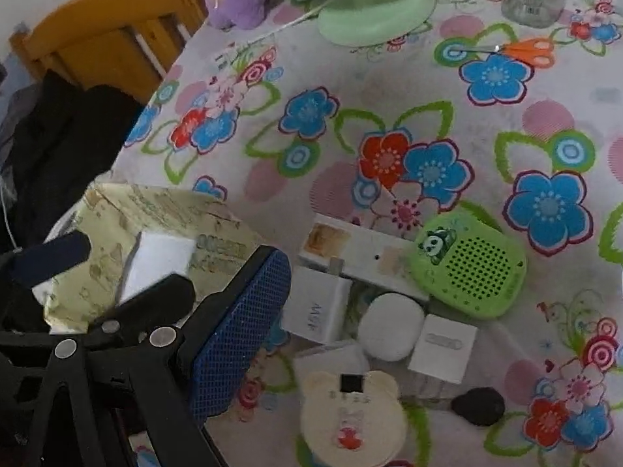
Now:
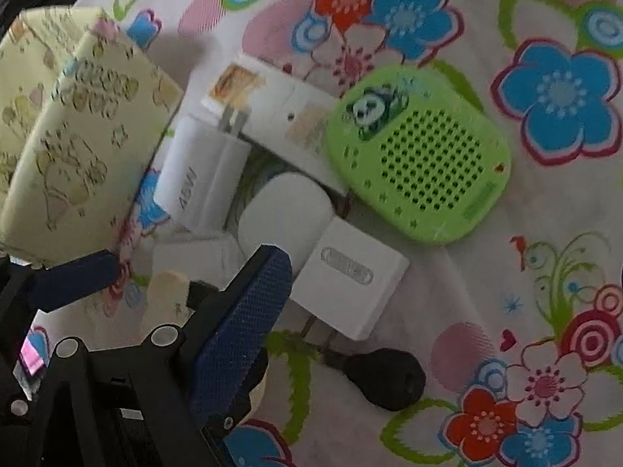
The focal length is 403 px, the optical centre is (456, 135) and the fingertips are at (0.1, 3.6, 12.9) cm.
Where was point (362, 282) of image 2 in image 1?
[456, 348]
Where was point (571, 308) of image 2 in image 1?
[583, 337]
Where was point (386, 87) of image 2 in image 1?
[440, 229]
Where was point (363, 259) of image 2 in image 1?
[453, 335]
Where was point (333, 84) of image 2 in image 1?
[394, 228]
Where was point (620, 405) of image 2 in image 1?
out of view
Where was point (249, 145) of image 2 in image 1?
[350, 280]
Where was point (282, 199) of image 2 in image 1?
[387, 311]
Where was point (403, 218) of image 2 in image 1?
[470, 307]
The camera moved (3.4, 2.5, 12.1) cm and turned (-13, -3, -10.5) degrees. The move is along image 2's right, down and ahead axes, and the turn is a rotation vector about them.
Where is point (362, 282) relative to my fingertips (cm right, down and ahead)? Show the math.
Match in image 1: (456, 348)
Lens distortion: large, but it mostly cancels out here
Without the rotation = (456, 348) rotated by (13, 3, 10.5) degrees = (449, 241)
Parallax in x = 449 - 362 = 87 px
Pixels from centre = 449 - 456 = -7 px
Depth = (focal length × move right - pixels from centre × move ahead) / parallax = (403 × 3.4 - (-7) × 12.1) / 87 = (1370.2 - (-84.7)) / 87 = 1454.9 / 87 = 16.7 cm
Right of the camera ≈ -4.1 cm
Down from the camera ≈ 6.5 cm
From the fingertips = (right, down, depth) - fingertips = (-4.1, 6.5, 16.7) - (0.1, 3.6, 12.9) = (-4.2, 2.9, 3.8) cm
Would closing now pinch that exact spot? no
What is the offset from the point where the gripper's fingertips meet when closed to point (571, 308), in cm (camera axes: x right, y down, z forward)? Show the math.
Match in image 1: (583, 337)
Lens distortion: too large to triangulate
Depth ≈ 17.9 cm
Right of the camera ≈ 5.6 cm
Down from the camera ≈ 8.5 cm
From the fingertips = (right, down, depth) - fingertips = (5.6, 8.5, 17.9) - (0.1, 3.6, 12.9) = (5.5, 4.9, 5.0) cm
Would closing now pinch that exact spot? no
